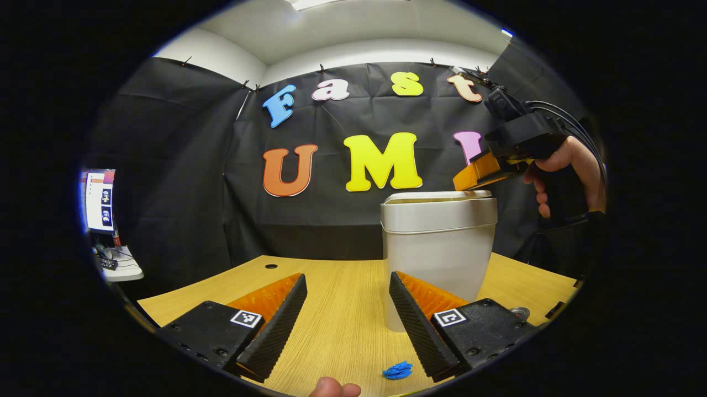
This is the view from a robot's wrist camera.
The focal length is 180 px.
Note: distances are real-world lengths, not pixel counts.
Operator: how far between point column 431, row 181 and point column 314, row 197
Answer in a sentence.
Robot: It comes to 51.7 cm.
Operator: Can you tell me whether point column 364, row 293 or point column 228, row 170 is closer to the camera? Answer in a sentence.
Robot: Point column 364, row 293 is the nearer one.
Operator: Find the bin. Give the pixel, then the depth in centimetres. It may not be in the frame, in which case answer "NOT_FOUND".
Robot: column 436, row 259, 22.2 cm
